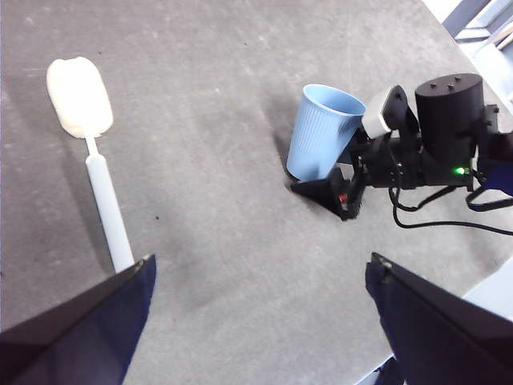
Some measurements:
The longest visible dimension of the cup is 0.122 meters.
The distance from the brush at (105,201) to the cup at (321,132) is 0.249 meters.
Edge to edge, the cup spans 0.070 meters.
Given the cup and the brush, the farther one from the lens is the cup.
